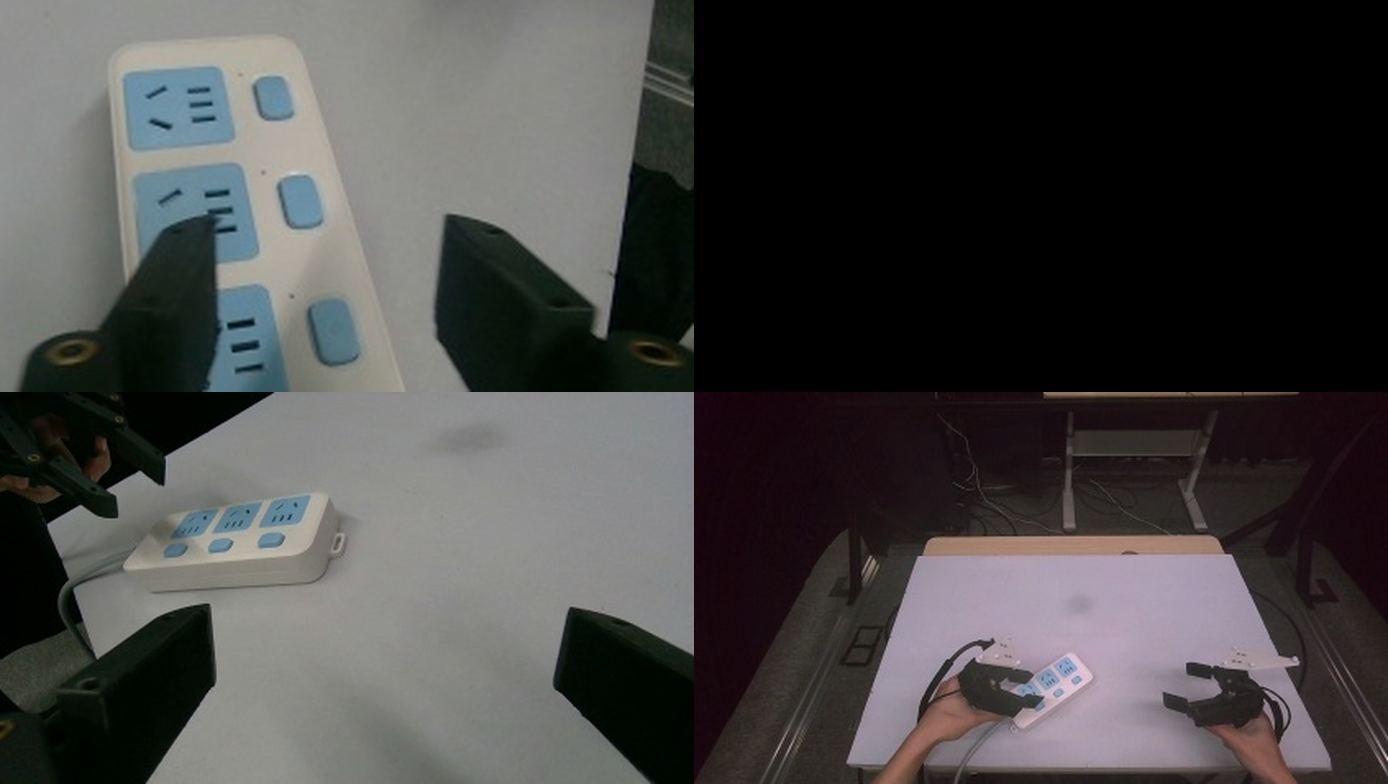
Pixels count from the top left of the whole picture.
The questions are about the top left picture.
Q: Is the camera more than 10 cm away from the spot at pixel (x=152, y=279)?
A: no
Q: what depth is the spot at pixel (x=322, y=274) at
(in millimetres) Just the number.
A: 156
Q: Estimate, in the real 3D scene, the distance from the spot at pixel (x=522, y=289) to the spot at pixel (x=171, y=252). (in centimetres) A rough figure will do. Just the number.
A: 5
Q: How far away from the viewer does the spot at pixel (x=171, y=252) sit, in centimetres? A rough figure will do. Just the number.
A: 8
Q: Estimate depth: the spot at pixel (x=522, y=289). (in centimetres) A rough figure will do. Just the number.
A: 8
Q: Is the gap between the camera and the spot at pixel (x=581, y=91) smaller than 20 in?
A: yes
